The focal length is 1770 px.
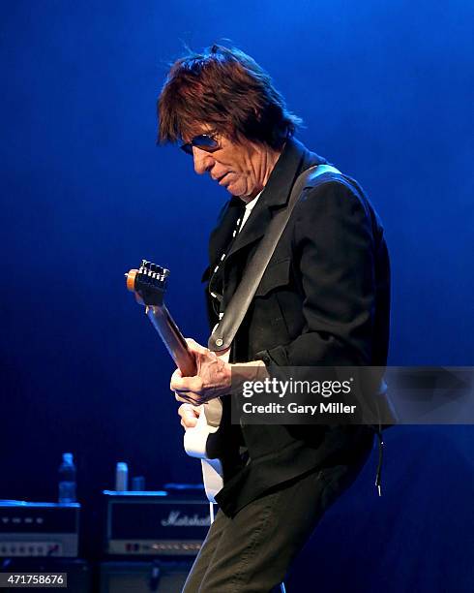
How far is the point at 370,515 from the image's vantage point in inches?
352

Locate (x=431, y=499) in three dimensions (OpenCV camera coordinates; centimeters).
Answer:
(97, 101, 884)

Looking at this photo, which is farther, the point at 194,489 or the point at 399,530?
the point at 399,530

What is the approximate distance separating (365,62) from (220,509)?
17.9ft

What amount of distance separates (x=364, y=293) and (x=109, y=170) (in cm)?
600

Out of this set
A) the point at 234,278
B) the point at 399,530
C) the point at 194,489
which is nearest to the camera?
the point at 234,278

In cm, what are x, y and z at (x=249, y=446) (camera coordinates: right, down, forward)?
(3, 32, 378)

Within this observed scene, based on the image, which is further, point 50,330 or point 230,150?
point 50,330

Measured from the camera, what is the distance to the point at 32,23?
9437 mm

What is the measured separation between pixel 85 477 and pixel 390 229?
2051mm

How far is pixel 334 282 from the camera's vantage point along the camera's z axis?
3.51 meters

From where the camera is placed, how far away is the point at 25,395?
30.9 feet

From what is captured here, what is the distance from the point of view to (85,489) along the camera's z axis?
365 inches

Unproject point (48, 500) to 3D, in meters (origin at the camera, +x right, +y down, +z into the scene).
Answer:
(-1.00, 1.08, 9.37)

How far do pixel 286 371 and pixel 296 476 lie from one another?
0.22 metres

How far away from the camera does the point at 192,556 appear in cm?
714

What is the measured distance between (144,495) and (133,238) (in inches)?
94.5

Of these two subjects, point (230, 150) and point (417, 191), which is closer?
point (230, 150)

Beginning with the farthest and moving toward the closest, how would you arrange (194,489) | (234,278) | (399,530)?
1. (399,530)
2. (194,489)
3. (234,278)

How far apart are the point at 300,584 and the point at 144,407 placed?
126 centimetres

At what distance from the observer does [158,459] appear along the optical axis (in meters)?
9.35

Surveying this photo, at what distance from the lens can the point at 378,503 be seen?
8953 millimetres

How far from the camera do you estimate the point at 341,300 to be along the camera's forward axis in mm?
3496
